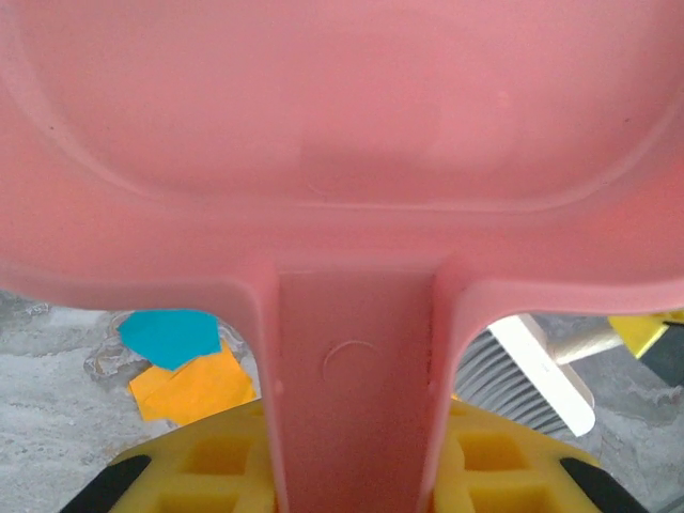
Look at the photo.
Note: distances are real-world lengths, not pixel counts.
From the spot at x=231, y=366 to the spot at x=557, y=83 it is 11.7 in.
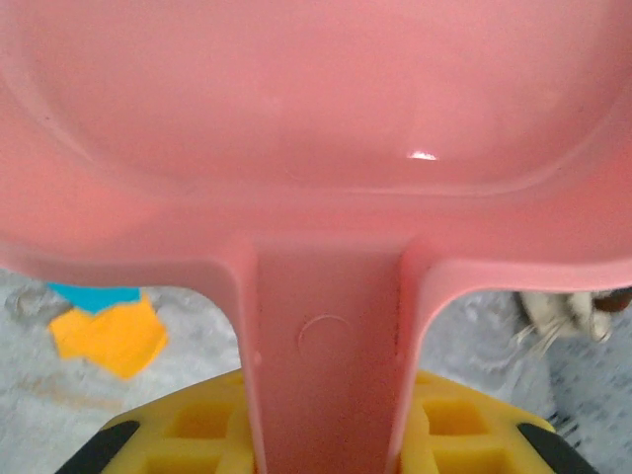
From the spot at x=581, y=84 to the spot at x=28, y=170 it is 4.0 in.
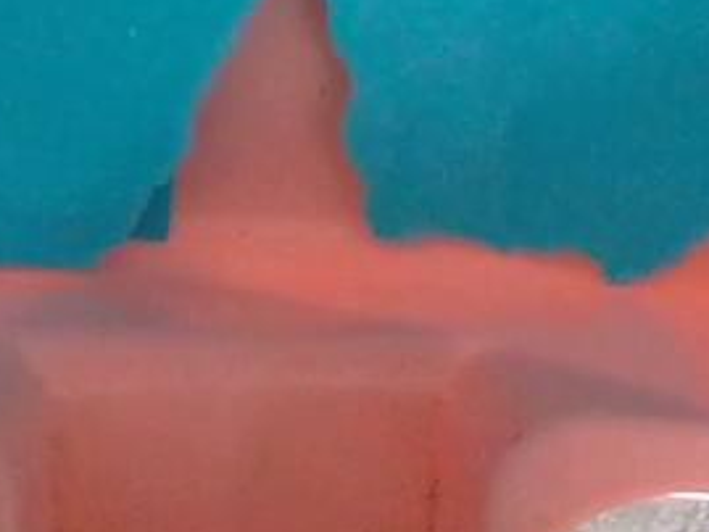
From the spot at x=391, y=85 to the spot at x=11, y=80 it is 1.1 in.
